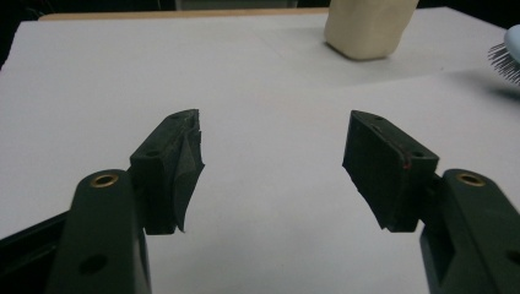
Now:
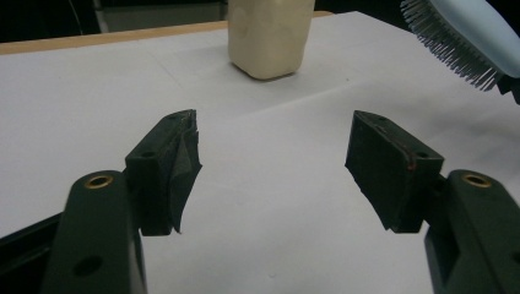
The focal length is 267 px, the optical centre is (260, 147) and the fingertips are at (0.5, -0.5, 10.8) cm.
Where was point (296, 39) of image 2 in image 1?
[397, 24]
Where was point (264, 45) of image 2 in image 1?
[367, 25]
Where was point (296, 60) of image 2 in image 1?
[392, 44]
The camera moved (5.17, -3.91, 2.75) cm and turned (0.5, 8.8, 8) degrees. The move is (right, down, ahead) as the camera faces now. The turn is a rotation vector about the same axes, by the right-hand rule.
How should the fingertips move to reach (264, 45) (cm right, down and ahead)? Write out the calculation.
Match in image 1: (367, 25)
Lens distortion: small
With the camera's turn undone = (367, 25) rotated by (-0.5, -8.8, -8) degrees = (305, 23)
Disparity in x = 305 - 264 = 41 px
Pixels from centre = 305 - 260 = 45 px
Depth = (focal length * move right - pixels from centre * move ahead) / disparity = (267 * 5.17 - 45 * 2.75) / 41 = (1380.39 - 123.75) / 41 = 1256.64 / 41 = 30.6 cm
Right of the camera = (x - centre x) * depth / focal length = (264 - 260) * 30.6 / 267 = 0.5 cm
Down from the camera = (y - centre y) * depth / focal length = (45 - 147) * 30.6 / 267 = -11.7 cm
From the fingertips = (right, down, depth) - fingertips = (0.5, -11.7, 30.6) - (0.5, -0.5, 10.8) = (0.0, -11.2, 19.8) cm
Between the fingers? no
